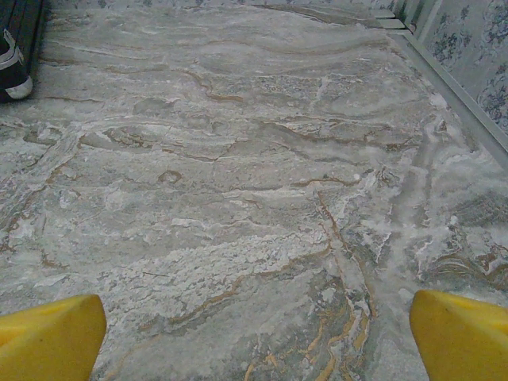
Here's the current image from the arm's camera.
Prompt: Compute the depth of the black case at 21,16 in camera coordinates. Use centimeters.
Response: Roughly 26.2 cm.

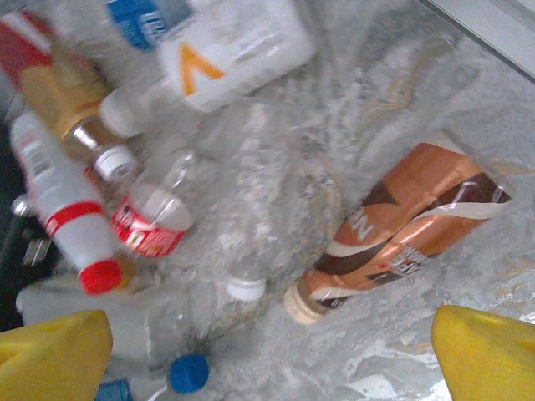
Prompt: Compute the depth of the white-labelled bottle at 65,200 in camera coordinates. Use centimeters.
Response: Roughly 28.4 cm.

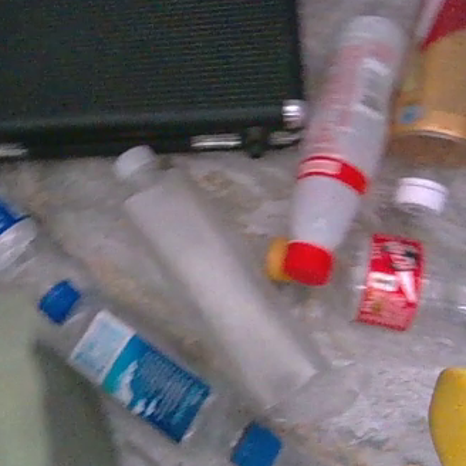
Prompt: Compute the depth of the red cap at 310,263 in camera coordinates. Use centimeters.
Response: Roughly 33.8 cm.

